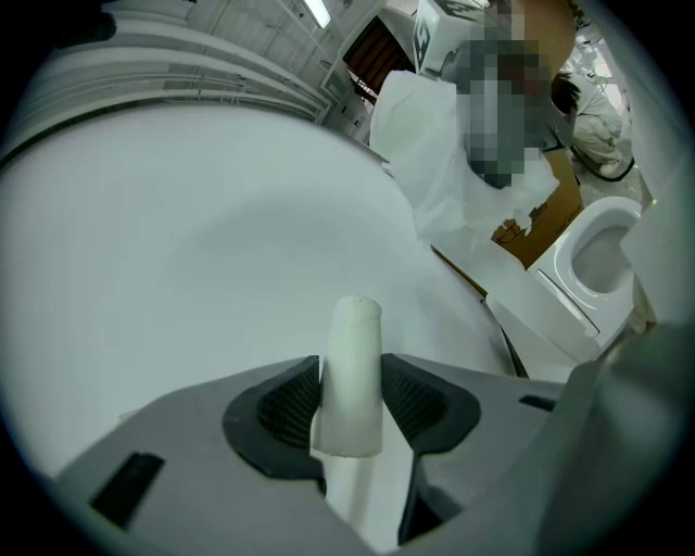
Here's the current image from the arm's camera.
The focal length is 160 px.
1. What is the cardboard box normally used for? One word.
Storage
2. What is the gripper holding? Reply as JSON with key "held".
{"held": "white cylindrical object"}
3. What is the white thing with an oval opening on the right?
A toilet
4. Tell me how far into the scene the spot at pixel (x=291, y=200) sits, measured from the camera. A rough figure will do.
The spot at pixel (x=291, y=200) appears at a camera distance of 13 inches.
5. distance camera the spot at pixel (x=352, y=368)
A rough figure will do.
The camera sees the spot at pixel (x=352, y=368) at a depth of 4 inches.
6. Depth estimate for the spot at pixel (x=237, y=333), please. A rough figure will do.
The z-distance from the camera to the spot at pixel (x=237, y=333) is 6 inches.
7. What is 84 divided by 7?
84 divided by 7 is 12.
8. What's the distance from my viewpoint to the spot at pixel (x=213, y=307)? A rough figure will do.
The image puts the spot at pixel (x=213, y=307) at a depth of 6 inches.
